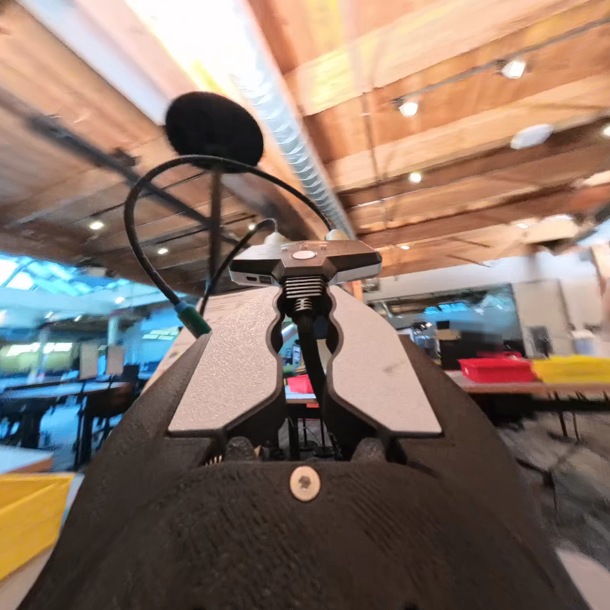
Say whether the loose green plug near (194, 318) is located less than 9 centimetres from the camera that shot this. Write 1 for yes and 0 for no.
0
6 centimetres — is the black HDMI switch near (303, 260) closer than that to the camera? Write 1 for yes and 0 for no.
0
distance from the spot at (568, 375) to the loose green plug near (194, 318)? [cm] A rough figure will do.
175 centimetres
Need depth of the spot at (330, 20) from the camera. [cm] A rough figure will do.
192 centimetres
